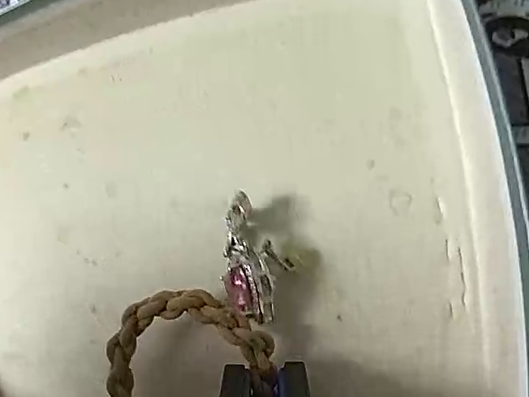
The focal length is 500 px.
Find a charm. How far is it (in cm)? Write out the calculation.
Pixel: (251, 263)
Edges: (226, 256), (288, 259)
Size in pixels = √((288 - 226)² + (259 - 256)²) = 62 px
Real size ≈ 1.7 cm
Distance = focal length × real size / size in pixels = 500 × 1.7 / 62 = 13.7 cm
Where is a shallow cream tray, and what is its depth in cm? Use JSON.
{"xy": [62, 165], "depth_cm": 16.0}
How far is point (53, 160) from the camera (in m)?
0.161
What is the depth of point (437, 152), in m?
0.126
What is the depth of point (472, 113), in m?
0.110
